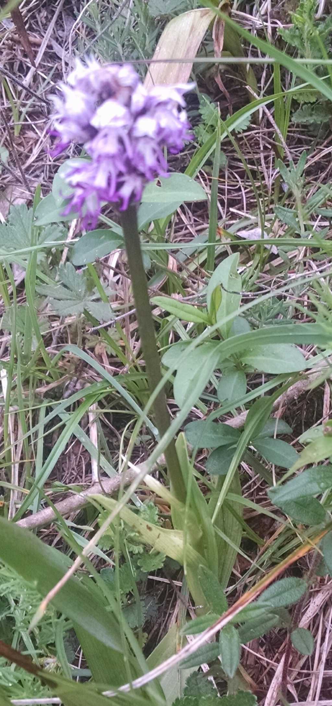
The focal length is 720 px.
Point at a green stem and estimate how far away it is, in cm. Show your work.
Pixel: (149, 344)
Endpoints: (125, 210), (179, 498)
Apparent size = √((179 − 125)² + (498 − 210)²) = 293 px
Actual size ≈ 8.9 cm
Depth = focal length × actual size / apparent size = 720 × 8.9 / 293 = 21.9 cm
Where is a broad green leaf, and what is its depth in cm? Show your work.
Pixel: (198, 515)
Endpoints: (182, 432), (202, 601)
Apparent size = √((202 − 182)² + (601 − 432)²) = 170 px
Actual size ≈ 6.4 cm
Depth = focal length × actual size / apparent size = 720 × 6.4 / 170 = 27.1 cm
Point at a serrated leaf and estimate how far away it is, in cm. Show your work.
Pixel: (75, 295)
Endpoints: (40, 284), (112, 317)
Apparent size = √((112 − 40)² + (317 − 284)²) = 79 px
Actual size ≈ 3.6 cm
Depth = focal length × actual size / apparent size = 720 × 3.6 / 79 = 32.8 cm
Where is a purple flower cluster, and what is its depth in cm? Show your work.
Pixel: (116, 134)
Endpoints: (94, 226), (132, 68)
Apparent size = √((132 − 94)² + (226 − 68)²) = 163 px
Actual size ≈ 4.3 cm
Depth = focal length × actual size / apparent size = 720 × 4.3 / 163 = 19.0 cm
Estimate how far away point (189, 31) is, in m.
0.366
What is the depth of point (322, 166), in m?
0.378
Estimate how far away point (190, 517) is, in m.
0.265
